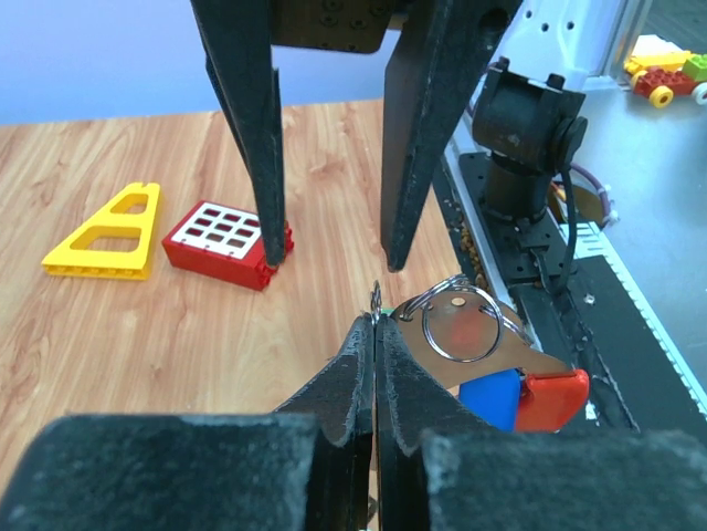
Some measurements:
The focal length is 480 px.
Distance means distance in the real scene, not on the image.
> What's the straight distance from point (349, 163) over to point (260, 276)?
Around 20.7 centimeters.
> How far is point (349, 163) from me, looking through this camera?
Around 56.3 centimeters.
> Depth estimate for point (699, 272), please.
Around 42.4 centimeters.
